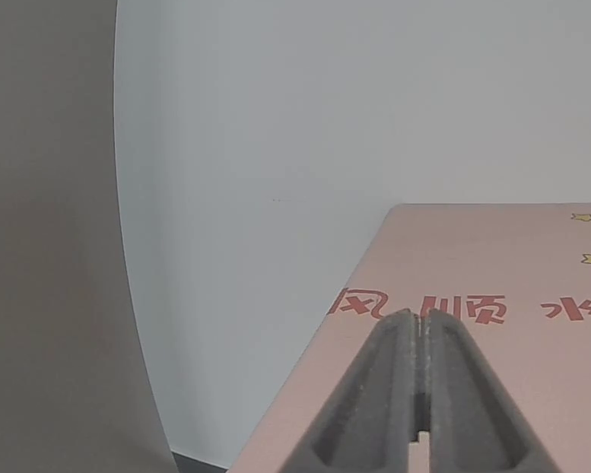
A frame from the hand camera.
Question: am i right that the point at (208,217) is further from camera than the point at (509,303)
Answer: yes

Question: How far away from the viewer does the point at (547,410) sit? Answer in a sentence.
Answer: From where the picture was taken, the point at (547,410) is about 18.6 centimeters away.

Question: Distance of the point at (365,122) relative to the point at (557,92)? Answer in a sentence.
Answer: distance from the point at (557,92) to the point at (365,122) is roughly 30.9 centimeters

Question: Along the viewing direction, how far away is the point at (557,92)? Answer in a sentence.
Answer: The range from the camera to the point at (557,92) is 48.6 centimeters.

